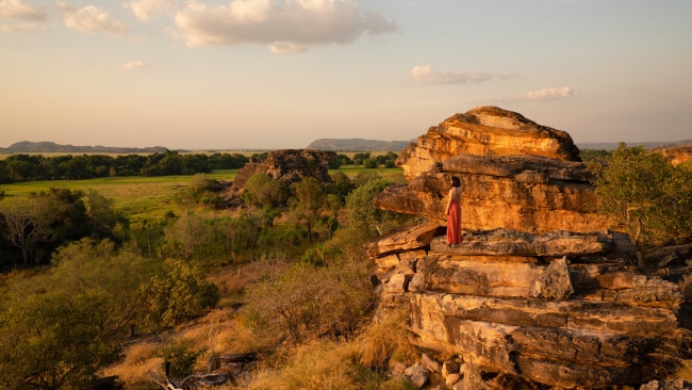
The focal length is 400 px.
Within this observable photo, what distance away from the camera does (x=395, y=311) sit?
14.5 m

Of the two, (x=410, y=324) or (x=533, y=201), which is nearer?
(x=410, y=324)

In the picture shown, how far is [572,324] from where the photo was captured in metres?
9.57

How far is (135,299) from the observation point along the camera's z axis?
3152cm

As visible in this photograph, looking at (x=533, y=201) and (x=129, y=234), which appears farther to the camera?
(x=129, y=234)

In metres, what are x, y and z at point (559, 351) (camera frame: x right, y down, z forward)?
(4.92, 3.60, 9.12)

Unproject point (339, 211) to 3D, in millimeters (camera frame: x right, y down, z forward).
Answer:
(-1215, 2897, 69438)

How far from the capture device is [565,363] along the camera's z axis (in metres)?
9.08

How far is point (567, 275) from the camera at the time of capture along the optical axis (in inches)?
400

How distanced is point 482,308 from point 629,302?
3.42 metres

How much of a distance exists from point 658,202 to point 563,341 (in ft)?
36.1

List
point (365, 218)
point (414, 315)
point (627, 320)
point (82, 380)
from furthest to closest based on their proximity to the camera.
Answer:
point (365, 218)
point (82, 380)
point (414, 315)
point (627, 320)

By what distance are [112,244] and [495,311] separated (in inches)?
1597

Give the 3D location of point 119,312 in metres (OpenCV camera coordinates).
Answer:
(-17.87, 9.29, 31.25)

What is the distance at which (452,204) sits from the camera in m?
12.9

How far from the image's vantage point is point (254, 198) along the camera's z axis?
74.9 metres

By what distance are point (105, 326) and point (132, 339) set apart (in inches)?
125

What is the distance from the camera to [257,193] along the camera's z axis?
247 ft

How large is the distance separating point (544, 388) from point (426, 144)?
21.8 m

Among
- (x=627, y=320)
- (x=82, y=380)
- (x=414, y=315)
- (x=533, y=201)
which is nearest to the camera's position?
(x=627, y=320)

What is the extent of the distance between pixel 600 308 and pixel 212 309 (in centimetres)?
3056

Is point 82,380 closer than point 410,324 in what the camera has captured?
No

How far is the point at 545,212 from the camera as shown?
1977 centimetres
